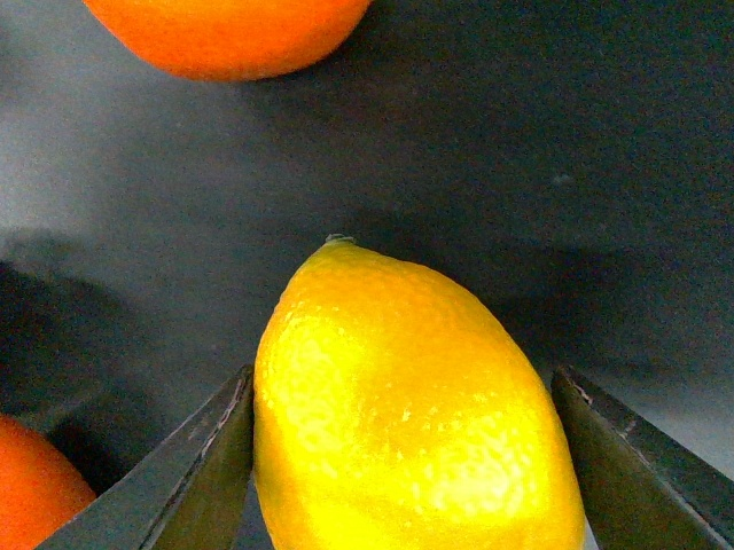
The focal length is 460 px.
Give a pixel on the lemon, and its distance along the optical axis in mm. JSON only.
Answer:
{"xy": [413, 411], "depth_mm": 72}

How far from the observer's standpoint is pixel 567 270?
0.122 meters

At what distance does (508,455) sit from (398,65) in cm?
11.7

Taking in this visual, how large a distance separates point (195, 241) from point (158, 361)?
4.0 cm

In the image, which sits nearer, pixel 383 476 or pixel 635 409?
pixel 383 476

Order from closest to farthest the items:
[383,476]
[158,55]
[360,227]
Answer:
[383,476], [158,55], [360,227]

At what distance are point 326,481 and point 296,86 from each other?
0.120 m

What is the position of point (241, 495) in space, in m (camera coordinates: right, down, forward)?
(-0.024, 0.041, 0.086)

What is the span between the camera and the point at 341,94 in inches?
5.61

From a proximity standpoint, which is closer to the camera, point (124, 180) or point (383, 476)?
point (383, 476)

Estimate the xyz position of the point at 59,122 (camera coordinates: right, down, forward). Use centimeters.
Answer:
(-11.1, -5.7, 16.3)

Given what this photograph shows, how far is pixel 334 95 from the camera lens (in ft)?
0.469

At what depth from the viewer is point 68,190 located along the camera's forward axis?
15.8 centimetres

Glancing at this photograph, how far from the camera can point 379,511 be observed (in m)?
0.070

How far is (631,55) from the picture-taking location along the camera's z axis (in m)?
0.127

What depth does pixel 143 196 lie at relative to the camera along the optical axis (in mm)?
152

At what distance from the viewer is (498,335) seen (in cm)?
8.4
